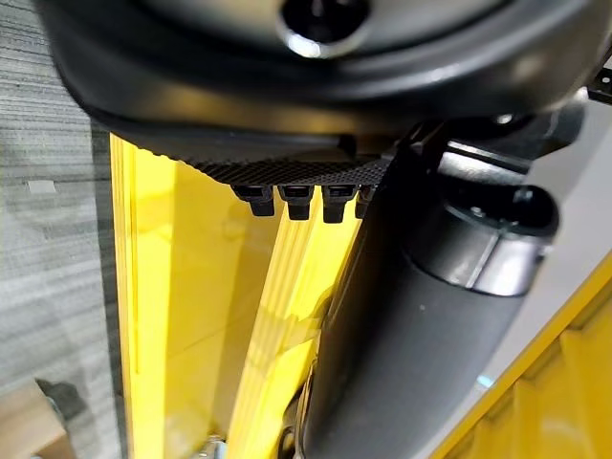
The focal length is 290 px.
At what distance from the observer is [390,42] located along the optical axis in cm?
4.0

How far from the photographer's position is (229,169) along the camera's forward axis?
0.09 m

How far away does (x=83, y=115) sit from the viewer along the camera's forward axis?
573 millimetres

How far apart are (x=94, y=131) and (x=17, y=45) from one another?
0.17 metres

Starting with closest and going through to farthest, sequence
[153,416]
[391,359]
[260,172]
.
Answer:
[391,359] < [260,172] < [153,416]

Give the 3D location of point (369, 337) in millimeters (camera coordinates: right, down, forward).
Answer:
(11, 22, 67)

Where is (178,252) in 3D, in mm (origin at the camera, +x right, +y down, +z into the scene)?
(-315, 21, 638)

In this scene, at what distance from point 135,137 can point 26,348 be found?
985 mm

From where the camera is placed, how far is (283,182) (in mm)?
99

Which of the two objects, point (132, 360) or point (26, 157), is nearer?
point (26, 157)

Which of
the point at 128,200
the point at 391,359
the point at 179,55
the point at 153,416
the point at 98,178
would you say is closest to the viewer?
the point at 179,55

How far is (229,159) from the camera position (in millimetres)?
63

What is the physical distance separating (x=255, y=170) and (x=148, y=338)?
2.540 feet

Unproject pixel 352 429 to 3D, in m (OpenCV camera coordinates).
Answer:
(0.008, 0.051, 0.080)

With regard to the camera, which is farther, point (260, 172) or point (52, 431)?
point (52, 431)

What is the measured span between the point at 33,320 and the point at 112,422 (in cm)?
59.4

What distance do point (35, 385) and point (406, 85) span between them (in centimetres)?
110.7

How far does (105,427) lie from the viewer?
3.409 ft

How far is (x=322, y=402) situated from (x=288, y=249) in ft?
0.76

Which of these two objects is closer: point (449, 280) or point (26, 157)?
point (449, 280)

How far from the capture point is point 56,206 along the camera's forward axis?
0.62 m

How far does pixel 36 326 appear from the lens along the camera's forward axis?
702 mm

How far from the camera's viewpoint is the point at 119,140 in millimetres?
450
